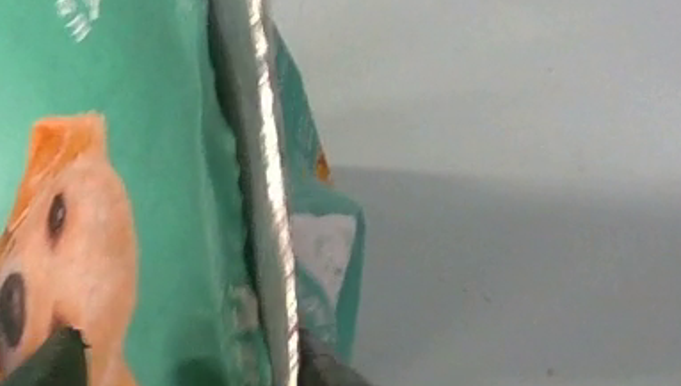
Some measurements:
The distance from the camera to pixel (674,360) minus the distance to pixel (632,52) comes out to -0.086 m.
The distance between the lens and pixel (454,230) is 0.524 m.
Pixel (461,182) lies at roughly 0.539 m from the camera.
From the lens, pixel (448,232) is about 0.522 m away.
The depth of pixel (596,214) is 0.551 m.
